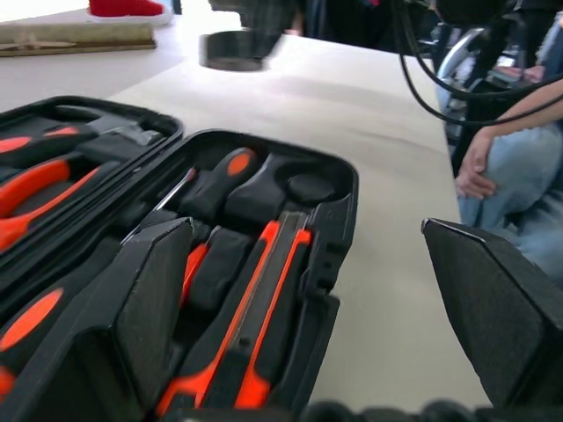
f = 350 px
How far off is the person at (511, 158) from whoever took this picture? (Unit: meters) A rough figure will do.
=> 0.81
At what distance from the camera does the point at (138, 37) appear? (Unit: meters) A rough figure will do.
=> 0.56
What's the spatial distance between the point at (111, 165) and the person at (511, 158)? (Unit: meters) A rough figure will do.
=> 0.88
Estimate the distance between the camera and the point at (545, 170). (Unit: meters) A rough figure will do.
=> 0.80
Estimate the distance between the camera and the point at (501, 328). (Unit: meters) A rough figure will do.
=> 0.07
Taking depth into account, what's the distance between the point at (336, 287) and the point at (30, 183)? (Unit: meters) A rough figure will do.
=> 0.21
